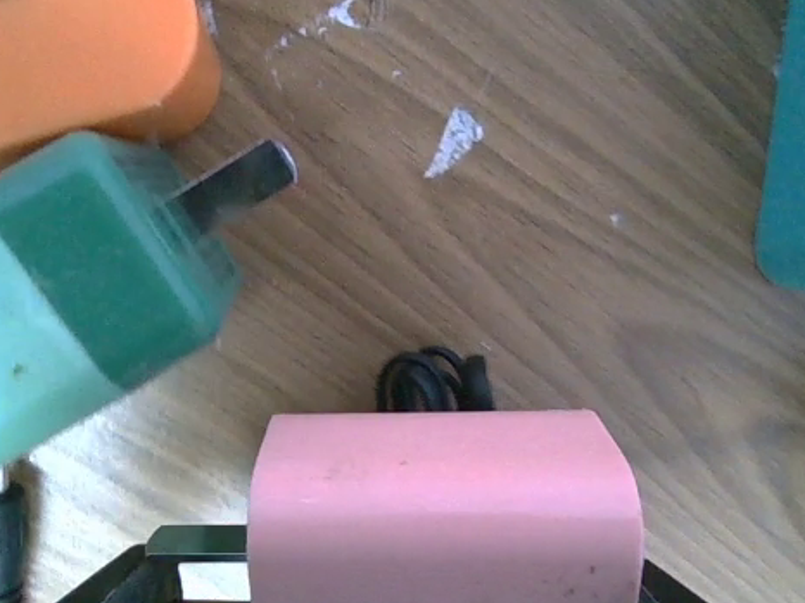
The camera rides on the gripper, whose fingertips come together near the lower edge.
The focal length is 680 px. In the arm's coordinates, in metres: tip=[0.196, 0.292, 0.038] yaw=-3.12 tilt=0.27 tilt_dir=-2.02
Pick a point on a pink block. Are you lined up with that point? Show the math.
Pink block: at (444, 553)
Spot straight below the gripper: (381, 580)
Offset right in the image: about 0.004 m
Offset up in the image: about 0.016 m
Image right, in the arm's axes = (cos(yaw), sin(yaw)) = (cos(-3.12), sin(-3.12)) = (-1.000, -0.022)
Image up, in the arm's axes = (-sin(yaw), cos(yaw)) = (0.022, -1.000)
Move = offset right * image right + offset up * image up = 0.004 * (-1.000, -0.022) + 0.016 * (0.022, -1.000) = (-0.004, -0.016) m
New position = tip + move = (0.196, 0.292) + (-0.004, -0.016) = (0.192, 0.276) m
Distance to move = sqrt((-0.004)^2 + (-0.016)^2) = 0.016 m
Lined up (within 0.02 m)? 0.016 < 0.02, so yes
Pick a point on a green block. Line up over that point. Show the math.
Green block: at (12, 329)
Spot straight below the gripper: (381, 580)
Offset right in the image: about -0.039 m
Offset up in the image: about 0.041 m
Image right, in the arm's axes = (cos(yaw), sin(yaw)) = (cos(-3.12), sin(-3.12)) = (-1.000, -0.022)
Image up, in the arm's axes = (-sin(yaw), cos(yaw)) = (0.022, -1.000)
Move = offset right * image right + offset up * image up = -0.039 * (-1.000, -0.022) + 0.041 * (0.022, -1.000) = (0.040, -0.040) m
New position = tip + move = (0.196, 0.292) + (0.040, -0.040) = (0.236, 0.252) m
Distance to move = sqrt(0.040^2 + (-0.040)^2) = 0.057 m
Lined up before moving (within 0.02 m)? 0.057 >= 0.02, so no
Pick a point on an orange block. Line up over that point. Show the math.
Orange block: at (12, 35)
Spot straight below the gripper: (381, 580)
Offset right in the image: about -0.039 m
Offset up in the image: about 0.071 m
Image right, in the arm's axes = (cos(yaw), sin(yaw)) = (cos(-3.12), sin(-3.12)) = (-1.000, -0.022)
Image up, in the arm's axes = (-sin(yaw), cos(yaw)) = (0.022, -1.000)
Move = offset right * image right + offset up * image up = -0.039 * (-1.000, -0.022) + 0.071 * (0.022, -1.000) = (0.041, -0.070) m
New position = tip + move = (0.196, 0.292) + (0.041, -0.070) = (0.237, 0.222) m
Distance to move = sqrt(0.041^2 + (-0.070)^2) = 0.081 m
Lined up before moving (within 0.02 m)? 0.081 >= 0.02, so no
